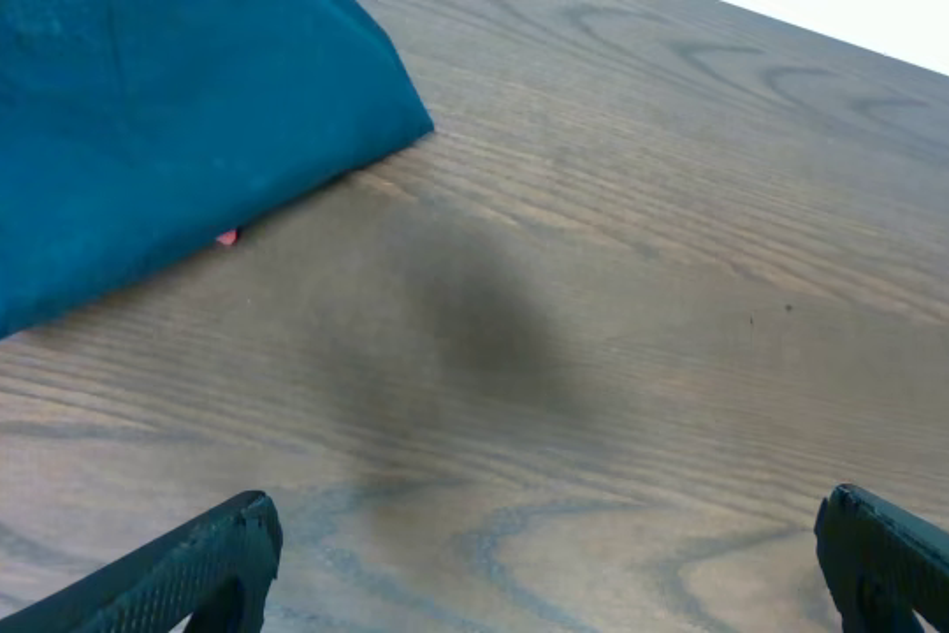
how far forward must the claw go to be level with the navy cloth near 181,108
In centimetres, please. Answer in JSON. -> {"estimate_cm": 24.3}
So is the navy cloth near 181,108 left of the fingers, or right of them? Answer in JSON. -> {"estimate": "left"}
